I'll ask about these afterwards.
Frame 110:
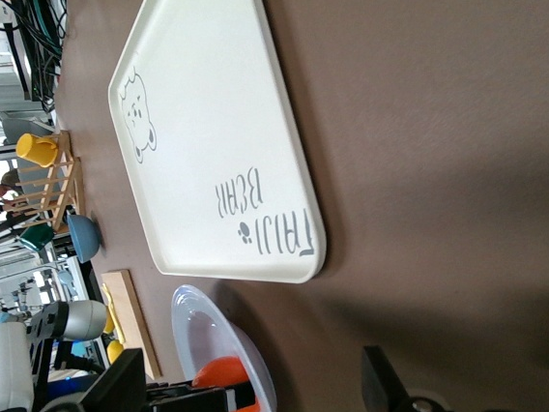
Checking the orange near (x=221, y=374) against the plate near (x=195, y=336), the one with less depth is the orange.
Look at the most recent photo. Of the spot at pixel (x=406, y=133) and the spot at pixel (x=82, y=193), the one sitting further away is the spot at pixel (x=82, y=193).
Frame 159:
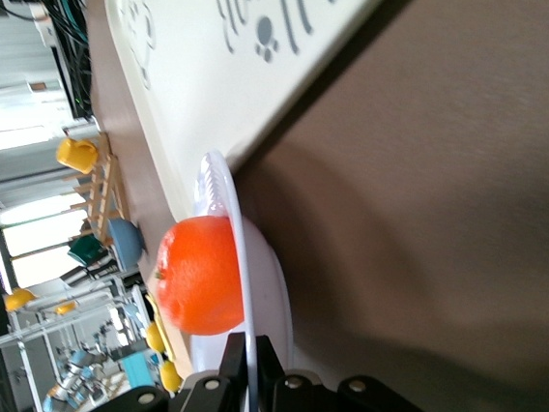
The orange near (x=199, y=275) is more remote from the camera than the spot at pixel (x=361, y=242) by 0.030 m.
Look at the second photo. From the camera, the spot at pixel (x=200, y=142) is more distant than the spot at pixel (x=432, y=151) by 0.179 m.
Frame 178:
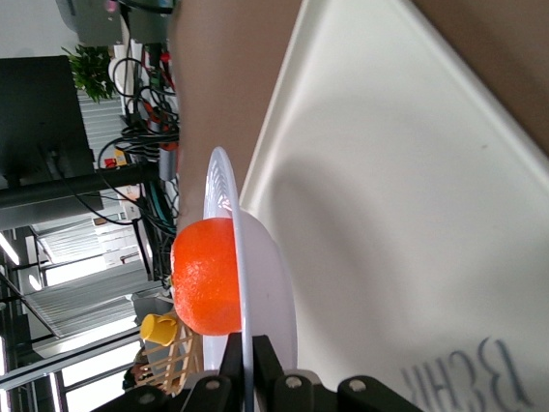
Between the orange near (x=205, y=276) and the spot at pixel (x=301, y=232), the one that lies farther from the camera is the spot at pixel (x=301, y=232).
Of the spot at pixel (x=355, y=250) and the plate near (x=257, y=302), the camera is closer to the plate near (x=257, y=302).
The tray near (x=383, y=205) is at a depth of 0.191 m.
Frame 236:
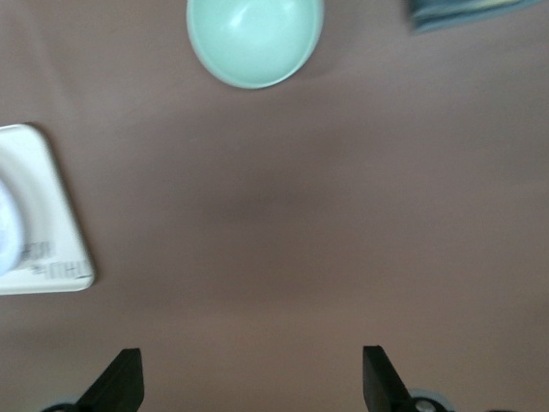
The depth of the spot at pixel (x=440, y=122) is 0.424 m.
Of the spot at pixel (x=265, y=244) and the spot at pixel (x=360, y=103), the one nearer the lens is the spot at pixel (x=360, y=103).
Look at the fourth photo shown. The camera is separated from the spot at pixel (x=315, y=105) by 0.447 m.
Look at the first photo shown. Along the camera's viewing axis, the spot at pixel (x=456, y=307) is 0.169 m out.
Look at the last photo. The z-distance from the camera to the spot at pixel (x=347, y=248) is 0.497 m.
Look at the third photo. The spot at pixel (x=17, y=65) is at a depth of 0.651 m.
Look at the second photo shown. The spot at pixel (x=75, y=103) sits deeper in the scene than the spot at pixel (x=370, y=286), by 0.980 m.
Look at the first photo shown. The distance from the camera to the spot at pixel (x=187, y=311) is 0.405 m.
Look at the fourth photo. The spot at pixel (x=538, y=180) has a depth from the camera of 0.423 m.
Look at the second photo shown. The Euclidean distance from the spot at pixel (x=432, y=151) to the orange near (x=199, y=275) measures 0.122 m.
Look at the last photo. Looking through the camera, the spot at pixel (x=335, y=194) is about 0.476 m away.
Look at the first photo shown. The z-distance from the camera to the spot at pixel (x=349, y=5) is 0.181 m.
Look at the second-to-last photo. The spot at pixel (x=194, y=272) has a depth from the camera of 0.187 m.
